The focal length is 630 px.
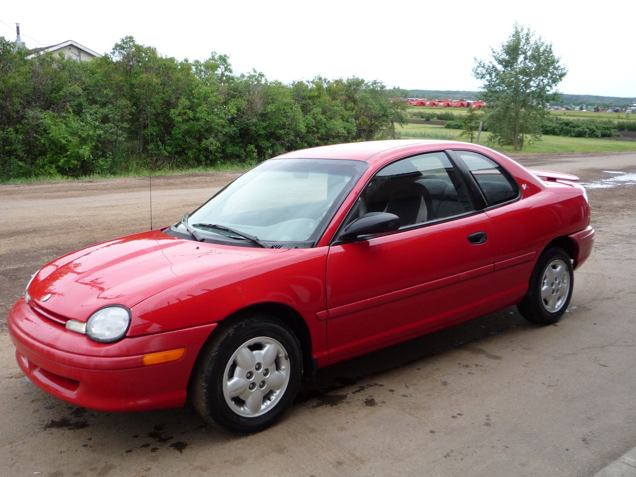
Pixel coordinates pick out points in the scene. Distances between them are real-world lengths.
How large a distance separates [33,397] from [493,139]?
118ft

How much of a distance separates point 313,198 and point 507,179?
5.96ft

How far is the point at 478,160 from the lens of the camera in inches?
199

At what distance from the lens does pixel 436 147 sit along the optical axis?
480cm

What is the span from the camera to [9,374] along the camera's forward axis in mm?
4354

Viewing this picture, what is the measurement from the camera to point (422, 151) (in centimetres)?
467

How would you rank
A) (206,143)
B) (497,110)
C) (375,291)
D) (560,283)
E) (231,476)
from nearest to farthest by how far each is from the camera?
(231,476) → (375,291) → (560,283) → (206,143) → (497,110)

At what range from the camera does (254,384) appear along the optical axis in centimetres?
346

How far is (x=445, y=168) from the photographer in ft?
15.6

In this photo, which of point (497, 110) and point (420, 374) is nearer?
point (420, 374)

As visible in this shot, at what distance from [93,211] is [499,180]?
8.64 m

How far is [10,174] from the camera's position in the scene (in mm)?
18787

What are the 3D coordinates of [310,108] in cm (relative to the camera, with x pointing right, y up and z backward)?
(-31, 535, -2619)

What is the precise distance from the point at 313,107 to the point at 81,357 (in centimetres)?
2381

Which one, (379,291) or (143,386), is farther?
(379,291)

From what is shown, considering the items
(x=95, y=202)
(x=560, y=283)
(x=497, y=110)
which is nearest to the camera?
(x=560, y=283)

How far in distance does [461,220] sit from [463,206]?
15 cm

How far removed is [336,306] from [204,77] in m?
20.5

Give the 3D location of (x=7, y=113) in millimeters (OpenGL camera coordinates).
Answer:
(-9292, 3731, -18819)

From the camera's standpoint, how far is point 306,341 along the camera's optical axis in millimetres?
3753

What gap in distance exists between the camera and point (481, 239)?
462 cm

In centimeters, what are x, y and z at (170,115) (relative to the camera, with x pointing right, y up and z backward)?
(-507, 422, -2172)

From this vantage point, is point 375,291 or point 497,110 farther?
point 497,110
